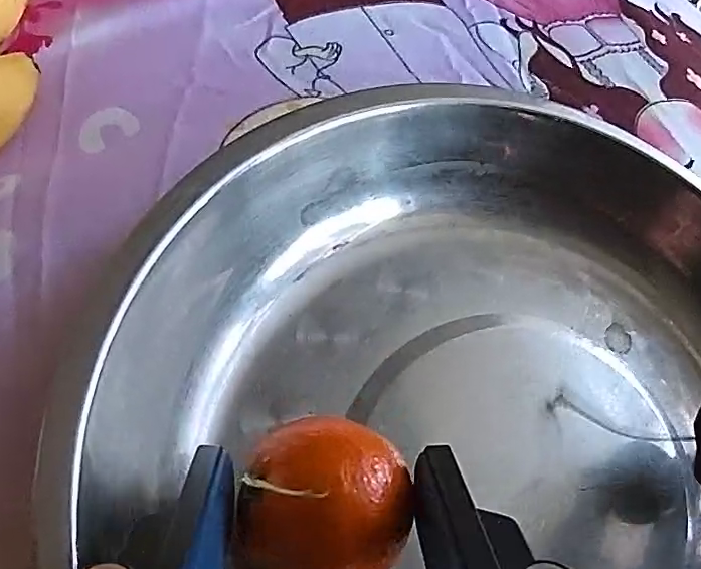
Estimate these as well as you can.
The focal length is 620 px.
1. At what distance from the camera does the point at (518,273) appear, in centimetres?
19.0 centimetres
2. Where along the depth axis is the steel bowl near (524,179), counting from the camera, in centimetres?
19.2 centimetres
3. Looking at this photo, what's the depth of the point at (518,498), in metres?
0.153 metres
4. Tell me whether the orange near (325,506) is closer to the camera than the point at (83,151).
yes
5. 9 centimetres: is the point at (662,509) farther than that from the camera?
yes
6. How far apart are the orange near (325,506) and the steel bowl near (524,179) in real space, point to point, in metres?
0.131 metres
